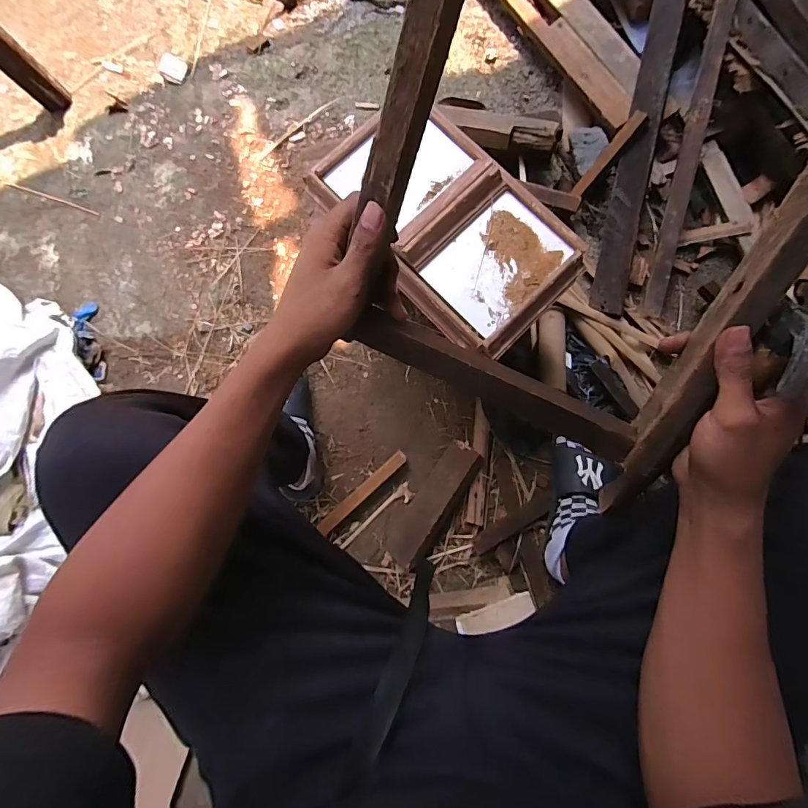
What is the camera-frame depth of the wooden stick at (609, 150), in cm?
82.4
